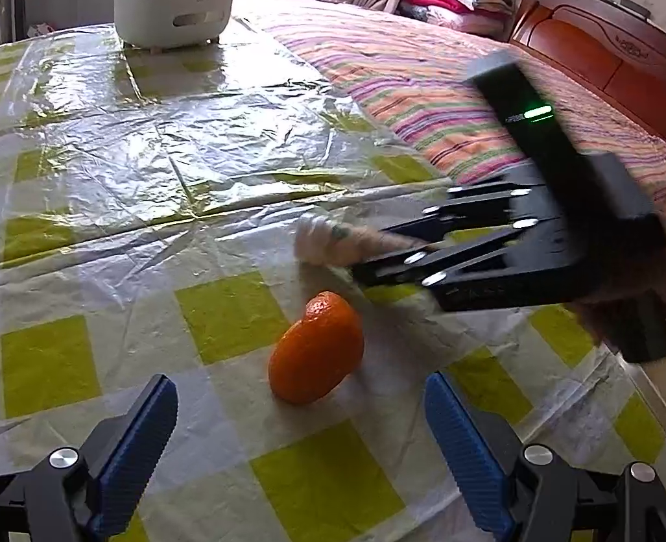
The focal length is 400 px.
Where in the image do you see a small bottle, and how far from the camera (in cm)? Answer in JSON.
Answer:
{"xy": [333, 241], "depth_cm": 24.3}

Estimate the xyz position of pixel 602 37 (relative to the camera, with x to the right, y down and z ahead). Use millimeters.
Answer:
(1623, -1354, 1637)

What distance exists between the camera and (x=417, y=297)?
268 mm

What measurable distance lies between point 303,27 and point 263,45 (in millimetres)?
272

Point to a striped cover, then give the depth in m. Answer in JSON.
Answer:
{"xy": [430, 90], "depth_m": 0.621}

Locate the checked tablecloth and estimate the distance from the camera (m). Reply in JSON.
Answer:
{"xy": [54, 194], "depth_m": 0.255}

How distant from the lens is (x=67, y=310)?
0.629 feet

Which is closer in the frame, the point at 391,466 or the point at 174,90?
the point at 391,466

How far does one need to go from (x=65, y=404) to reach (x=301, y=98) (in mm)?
444

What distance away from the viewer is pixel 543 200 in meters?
0.19

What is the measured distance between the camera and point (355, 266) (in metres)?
0.24

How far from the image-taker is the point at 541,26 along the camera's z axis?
1.94m

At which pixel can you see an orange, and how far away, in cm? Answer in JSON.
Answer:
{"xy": [315, 348], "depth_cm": 18.3}

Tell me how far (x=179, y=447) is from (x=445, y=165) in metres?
0.43

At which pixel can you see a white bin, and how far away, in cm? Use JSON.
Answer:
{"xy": [174, 9], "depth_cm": 48.6}

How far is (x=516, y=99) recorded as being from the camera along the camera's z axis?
137 mm

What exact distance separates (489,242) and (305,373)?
107mm

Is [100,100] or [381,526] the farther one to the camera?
[100,100]

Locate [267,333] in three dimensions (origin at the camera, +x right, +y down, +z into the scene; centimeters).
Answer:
(-3.6, 3.5, 21.8)

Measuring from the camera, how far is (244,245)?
265 mm

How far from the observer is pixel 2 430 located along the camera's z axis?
13.2 cm

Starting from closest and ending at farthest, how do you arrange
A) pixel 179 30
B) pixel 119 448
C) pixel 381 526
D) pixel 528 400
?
pixel 119 448 → pixel 381 526 → pixel 528 400 → pixel 179 30
